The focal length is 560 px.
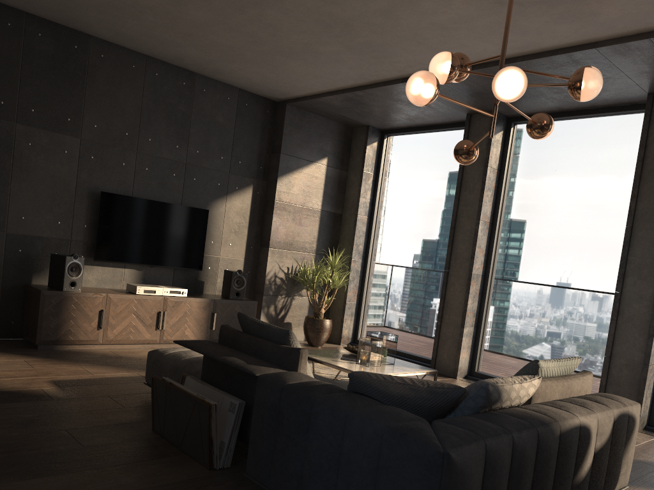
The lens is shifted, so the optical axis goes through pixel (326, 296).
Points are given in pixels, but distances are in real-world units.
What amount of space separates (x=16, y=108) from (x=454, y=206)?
4.59 m

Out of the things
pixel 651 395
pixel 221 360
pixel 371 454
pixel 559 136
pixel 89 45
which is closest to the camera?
pixel 371 454

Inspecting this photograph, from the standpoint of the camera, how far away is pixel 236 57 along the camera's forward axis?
5669 mm

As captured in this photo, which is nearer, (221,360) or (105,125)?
(221,360)

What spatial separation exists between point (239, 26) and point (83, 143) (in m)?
2.02

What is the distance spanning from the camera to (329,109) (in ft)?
23.0

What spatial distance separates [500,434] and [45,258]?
4.90m

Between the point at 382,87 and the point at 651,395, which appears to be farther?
the point at 382,87

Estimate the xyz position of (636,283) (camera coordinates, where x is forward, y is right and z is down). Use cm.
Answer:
(509, 279, -12)

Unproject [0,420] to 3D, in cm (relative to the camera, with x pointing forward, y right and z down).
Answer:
(327, -189, 72)

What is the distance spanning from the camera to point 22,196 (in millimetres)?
5357

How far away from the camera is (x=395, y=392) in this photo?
246 cm

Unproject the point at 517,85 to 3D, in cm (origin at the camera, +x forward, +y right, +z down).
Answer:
(306, 103, -115)

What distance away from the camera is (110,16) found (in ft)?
16.5

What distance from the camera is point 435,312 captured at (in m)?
7.01

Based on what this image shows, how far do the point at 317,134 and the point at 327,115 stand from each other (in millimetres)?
272

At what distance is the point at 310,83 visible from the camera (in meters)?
6.21

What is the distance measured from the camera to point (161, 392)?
3.28 metres

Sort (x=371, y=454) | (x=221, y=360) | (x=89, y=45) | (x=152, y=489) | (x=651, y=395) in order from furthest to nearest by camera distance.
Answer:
(x=89, y=45) → (x=651, y=395) → (x=221, y=360) → (x=152, y=489) → (x=371, y=454)

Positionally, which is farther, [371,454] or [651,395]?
[651,395]

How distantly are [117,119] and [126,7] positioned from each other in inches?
52.3

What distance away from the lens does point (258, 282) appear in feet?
23.8

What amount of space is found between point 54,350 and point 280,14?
3.57 metres
